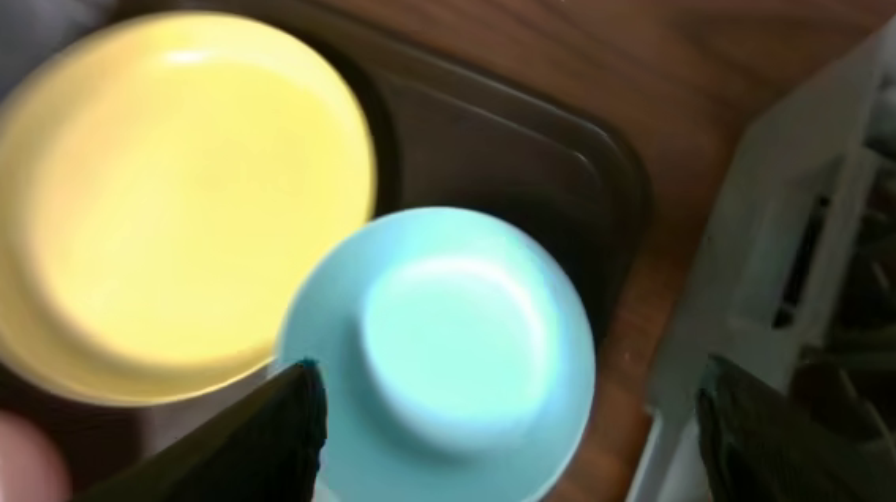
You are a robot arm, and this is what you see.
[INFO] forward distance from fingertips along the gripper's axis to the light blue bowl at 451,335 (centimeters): 11.0
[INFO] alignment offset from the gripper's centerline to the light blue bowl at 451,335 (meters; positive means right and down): [-0.022, 0.069]
